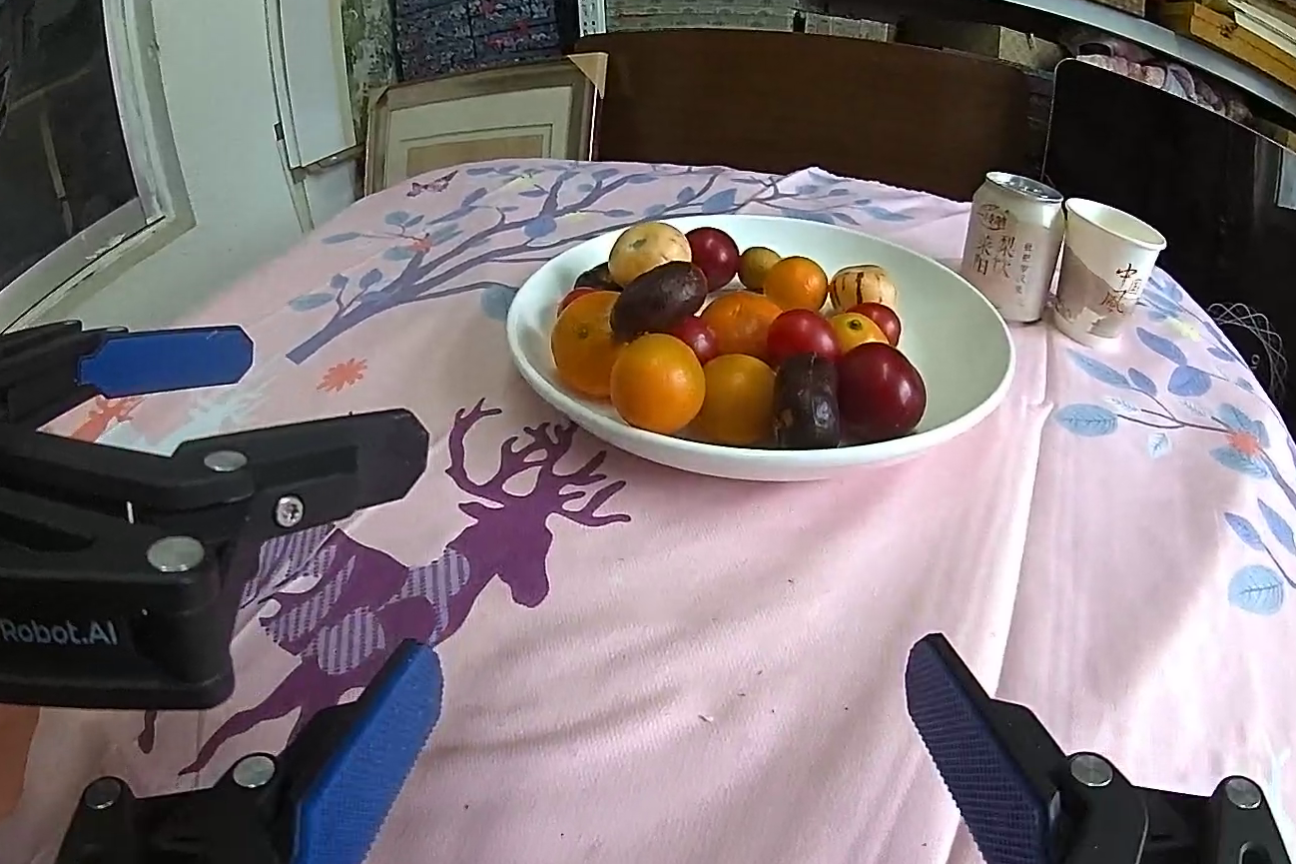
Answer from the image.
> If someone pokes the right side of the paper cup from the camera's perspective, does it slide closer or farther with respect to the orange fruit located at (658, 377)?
closer
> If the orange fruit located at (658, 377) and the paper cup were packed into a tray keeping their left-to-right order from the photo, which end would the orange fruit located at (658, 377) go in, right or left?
left
